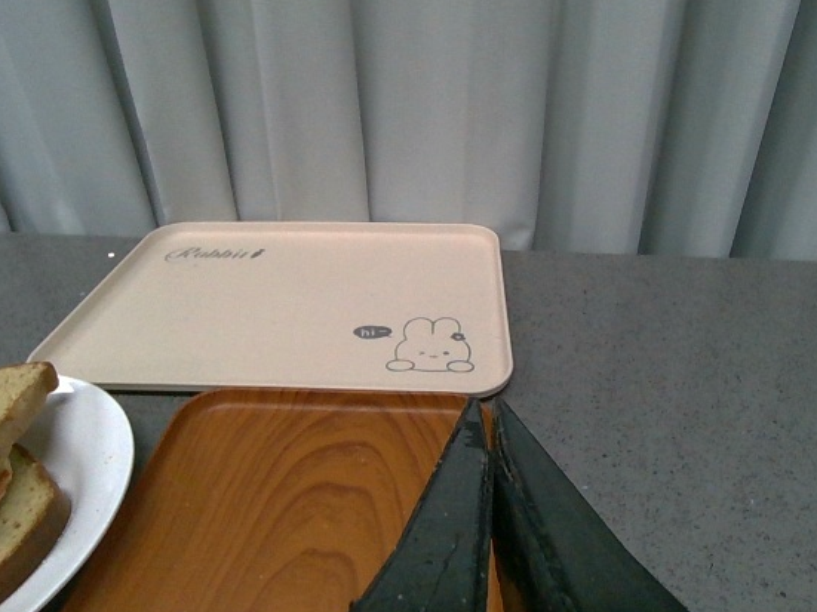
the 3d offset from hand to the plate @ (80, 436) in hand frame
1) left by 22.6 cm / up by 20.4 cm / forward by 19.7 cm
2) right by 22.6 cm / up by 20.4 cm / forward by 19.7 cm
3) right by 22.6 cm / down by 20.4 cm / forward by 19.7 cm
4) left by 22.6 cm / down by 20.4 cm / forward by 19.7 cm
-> 4) left by 22.6 cm / down by 20.4 cm / forward by 19.7 cm
